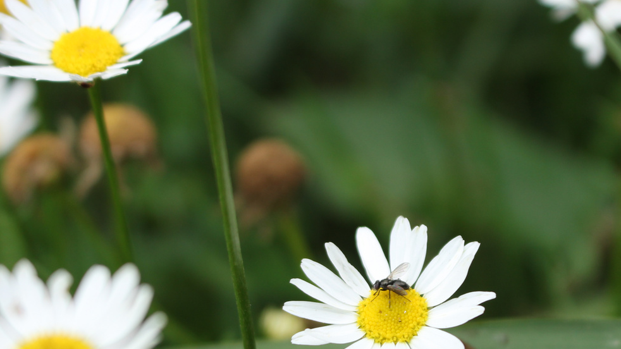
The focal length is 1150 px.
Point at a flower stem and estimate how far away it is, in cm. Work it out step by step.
Pixel: (111, 176)
Edges: (97, 79), (128, 260)
Span in pixels = sqrt((128 - 97)^2 + (260 - 79)^2) = 184 px
Real span ≈ 2.9 cm
Depth = focal length * real span / span in pixels = 1150 * 2.9 / 184 = 18.1 cm
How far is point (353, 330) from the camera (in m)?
0.169
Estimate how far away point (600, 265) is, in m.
0.305
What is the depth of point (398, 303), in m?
0.169
